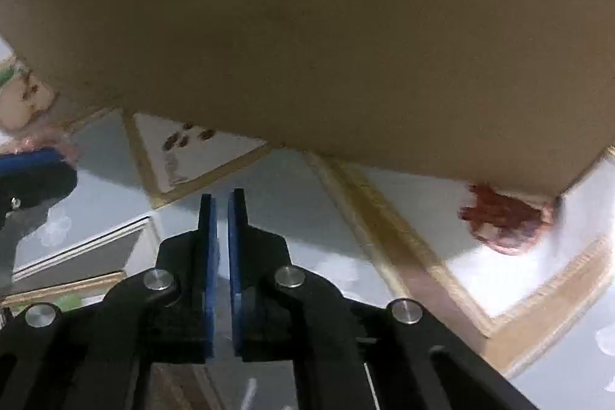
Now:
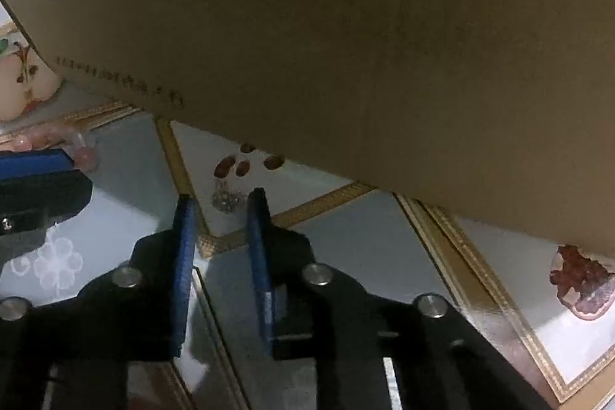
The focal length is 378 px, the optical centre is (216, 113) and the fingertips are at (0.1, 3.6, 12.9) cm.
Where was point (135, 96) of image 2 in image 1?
[109, 99]
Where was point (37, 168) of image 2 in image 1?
[35, 162]
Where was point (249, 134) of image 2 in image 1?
[192, 117]
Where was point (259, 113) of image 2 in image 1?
[199, 102]
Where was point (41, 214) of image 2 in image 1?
[40, 194]
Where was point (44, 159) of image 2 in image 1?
[41, 155]
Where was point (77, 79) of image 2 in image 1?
[68, 91]
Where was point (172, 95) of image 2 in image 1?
[136, 96]
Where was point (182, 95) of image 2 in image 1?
[143, 95]
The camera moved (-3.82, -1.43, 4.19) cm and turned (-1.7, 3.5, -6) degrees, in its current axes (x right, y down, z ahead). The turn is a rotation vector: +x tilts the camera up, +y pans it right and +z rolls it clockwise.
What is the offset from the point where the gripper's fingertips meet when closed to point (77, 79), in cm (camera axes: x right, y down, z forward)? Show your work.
Same point in image 1: (68, 91)
Lens distortion: too large to triangulate
Depth by eye ≈ 17.7 cm
Right of the camera ≈ -6.8 cm
Down from the camera ≈ -1.7 cm
Offset = (right, down, depth) − fingertips = (-6.8, -1.7, 17.7) − (0.1, 3.6, 12.9) = (-6.9, -5.3, 4.8) cm
If I closed now, would that point be between the fingertips? no
